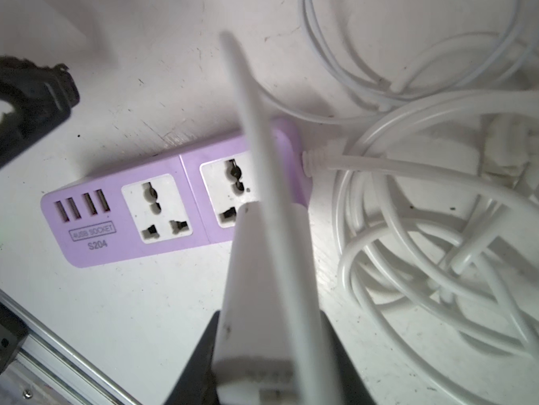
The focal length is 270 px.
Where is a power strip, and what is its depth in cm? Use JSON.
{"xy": [163, 206], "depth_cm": 14.5}
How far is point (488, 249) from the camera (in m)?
0.153
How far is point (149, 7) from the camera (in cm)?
14.9
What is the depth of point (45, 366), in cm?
25.2
